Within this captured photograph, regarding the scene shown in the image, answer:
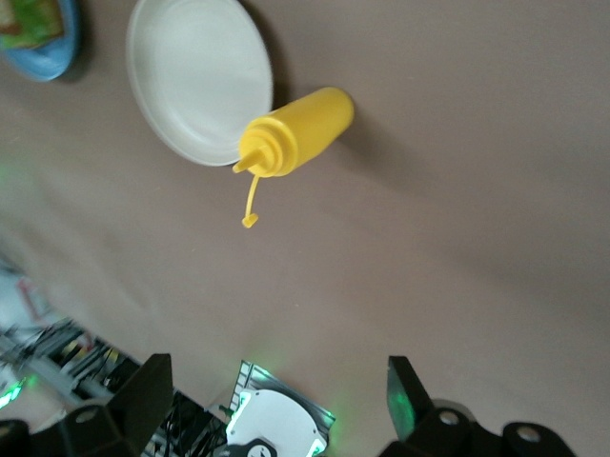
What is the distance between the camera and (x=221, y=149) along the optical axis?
47.3cm

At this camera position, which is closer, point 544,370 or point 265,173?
point 265,173

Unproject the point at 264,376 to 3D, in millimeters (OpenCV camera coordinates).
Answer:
(-78, 268, 672)

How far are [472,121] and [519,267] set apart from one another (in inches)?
5.92

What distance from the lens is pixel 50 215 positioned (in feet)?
2.664

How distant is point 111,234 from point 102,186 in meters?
0.106

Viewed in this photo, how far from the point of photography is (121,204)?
658mm

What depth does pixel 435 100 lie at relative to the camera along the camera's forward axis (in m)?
0.336

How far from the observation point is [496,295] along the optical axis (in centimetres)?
38.5

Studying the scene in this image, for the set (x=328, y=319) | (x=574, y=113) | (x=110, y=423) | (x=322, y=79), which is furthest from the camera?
(x=328, y=319)

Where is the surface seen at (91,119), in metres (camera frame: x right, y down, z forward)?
(-0.352, -0.181, 0.598)

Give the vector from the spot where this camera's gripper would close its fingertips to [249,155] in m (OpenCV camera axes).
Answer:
(-0.029, -0.111, 0.092)

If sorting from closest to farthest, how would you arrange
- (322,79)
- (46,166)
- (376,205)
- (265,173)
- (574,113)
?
(265,173), (574,113), (322,79), (376,205), (46,166)

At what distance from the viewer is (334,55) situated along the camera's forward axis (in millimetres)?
362

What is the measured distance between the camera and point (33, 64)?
549 mm

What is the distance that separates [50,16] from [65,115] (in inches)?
7.28

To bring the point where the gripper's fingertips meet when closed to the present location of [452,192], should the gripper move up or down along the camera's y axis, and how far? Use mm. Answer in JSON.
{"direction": "up", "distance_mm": 96}

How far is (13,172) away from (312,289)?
2.460 ft

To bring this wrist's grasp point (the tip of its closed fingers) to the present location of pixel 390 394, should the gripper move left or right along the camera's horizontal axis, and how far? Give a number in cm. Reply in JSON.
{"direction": "right", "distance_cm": 4.3}

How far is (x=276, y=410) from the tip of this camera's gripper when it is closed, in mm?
538

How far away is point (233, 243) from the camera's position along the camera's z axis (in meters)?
0.557

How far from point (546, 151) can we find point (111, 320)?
94.4 cm

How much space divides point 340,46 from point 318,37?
2.5 centimetres

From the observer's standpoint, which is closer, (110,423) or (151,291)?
(110,423)

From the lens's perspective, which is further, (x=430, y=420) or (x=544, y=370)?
(x=544, y=370)

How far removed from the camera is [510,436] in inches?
3.78

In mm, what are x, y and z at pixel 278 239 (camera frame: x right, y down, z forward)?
(-39, 13, 507)
